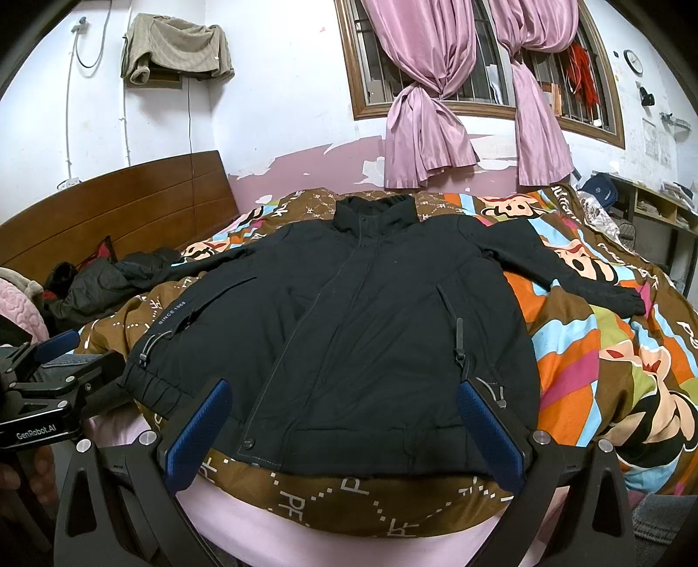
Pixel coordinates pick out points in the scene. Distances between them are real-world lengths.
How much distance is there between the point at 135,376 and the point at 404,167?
55.99 inches

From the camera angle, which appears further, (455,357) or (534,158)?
(534,158)

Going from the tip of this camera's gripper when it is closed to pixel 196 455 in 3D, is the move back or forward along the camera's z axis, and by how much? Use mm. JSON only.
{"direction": "back", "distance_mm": 58}

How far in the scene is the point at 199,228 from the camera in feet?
4.254

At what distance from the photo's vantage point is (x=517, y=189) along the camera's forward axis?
1.195 metres

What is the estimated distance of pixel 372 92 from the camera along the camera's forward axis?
1.180m

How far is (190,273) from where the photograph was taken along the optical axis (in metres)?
0.523

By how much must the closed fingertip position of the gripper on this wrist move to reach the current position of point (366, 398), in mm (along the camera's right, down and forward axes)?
(18, 42, 83)

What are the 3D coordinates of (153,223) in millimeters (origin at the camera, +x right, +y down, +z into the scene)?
(-898, -381, 988)

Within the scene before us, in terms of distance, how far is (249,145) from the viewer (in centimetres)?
142.6

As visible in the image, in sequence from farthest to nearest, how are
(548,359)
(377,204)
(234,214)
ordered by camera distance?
(234,214), (377,204), (548,359)

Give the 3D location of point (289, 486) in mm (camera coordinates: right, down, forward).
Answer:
(-49, 165, 196)

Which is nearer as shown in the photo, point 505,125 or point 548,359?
point 548,359

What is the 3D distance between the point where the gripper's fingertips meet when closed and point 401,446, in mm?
86

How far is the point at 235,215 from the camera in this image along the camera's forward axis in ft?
5.303

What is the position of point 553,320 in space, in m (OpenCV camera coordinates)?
(0.250, 0.020, 0.246)

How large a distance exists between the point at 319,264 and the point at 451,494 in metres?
0.423

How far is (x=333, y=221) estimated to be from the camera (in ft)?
2.318

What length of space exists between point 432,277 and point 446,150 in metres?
1.157

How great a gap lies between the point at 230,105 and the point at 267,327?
1777 millimetres

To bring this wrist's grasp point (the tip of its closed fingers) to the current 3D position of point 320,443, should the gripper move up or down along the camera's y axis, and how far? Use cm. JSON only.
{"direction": "down", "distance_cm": 7.3}

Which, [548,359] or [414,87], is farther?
[414,87]

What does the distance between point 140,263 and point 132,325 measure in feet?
1.720

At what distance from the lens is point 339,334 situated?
0.299 meters

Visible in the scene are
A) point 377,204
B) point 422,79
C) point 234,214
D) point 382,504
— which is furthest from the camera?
point 234,214

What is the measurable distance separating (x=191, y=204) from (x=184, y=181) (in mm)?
145

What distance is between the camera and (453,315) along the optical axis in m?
0.283
